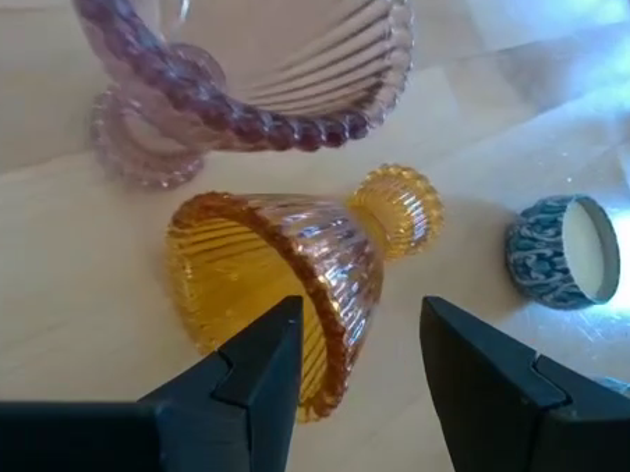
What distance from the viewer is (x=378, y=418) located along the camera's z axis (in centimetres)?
18.6

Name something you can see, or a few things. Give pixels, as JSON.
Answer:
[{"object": "tipped amber holder", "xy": [286, 261]}, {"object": "pink holder", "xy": [246, 66]}]

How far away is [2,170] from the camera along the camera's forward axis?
0.427ft

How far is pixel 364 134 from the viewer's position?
96mm

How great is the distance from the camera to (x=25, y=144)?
0.135 metres

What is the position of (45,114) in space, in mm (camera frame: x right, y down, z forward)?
(-83, -37, 139)

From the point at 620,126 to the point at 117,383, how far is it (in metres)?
0.407

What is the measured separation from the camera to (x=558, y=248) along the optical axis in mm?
221

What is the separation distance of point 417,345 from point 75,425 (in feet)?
0.607

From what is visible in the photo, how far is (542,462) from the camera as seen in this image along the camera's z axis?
0.187ft

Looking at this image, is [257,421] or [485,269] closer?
[257,421]

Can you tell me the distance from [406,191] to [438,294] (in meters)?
0.069

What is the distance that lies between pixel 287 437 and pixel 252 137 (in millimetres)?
56

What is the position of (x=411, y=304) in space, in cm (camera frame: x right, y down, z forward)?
(4.5, 3.1, 20.7)

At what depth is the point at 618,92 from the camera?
371 mm

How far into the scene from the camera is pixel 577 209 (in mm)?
244

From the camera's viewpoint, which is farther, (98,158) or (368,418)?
(368,418)

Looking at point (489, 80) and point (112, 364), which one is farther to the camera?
point (489, 80)
